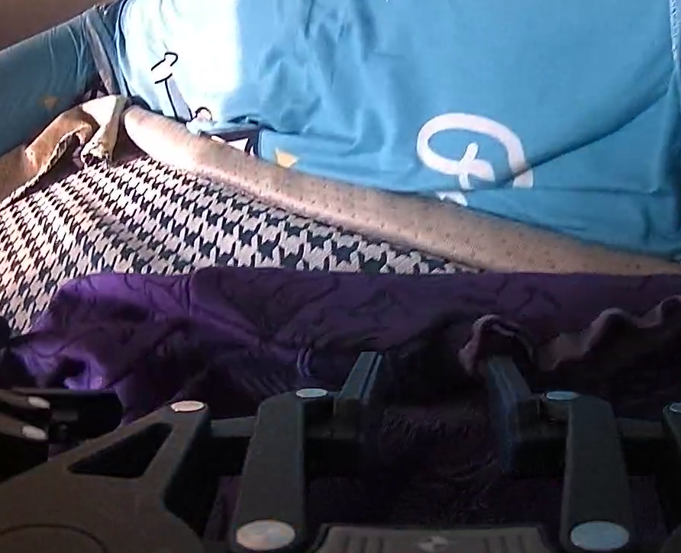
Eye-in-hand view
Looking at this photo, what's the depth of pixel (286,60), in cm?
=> Roughly 40.1cm.
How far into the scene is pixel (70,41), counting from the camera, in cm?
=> Its depth is about 62.5cm.
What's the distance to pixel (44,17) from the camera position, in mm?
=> The depth is 788mm.
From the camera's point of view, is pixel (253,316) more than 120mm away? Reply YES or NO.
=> YES.
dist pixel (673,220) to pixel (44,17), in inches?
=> ~37.5in
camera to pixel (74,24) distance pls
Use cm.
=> Roughly 63.4cm from the viewpoint.
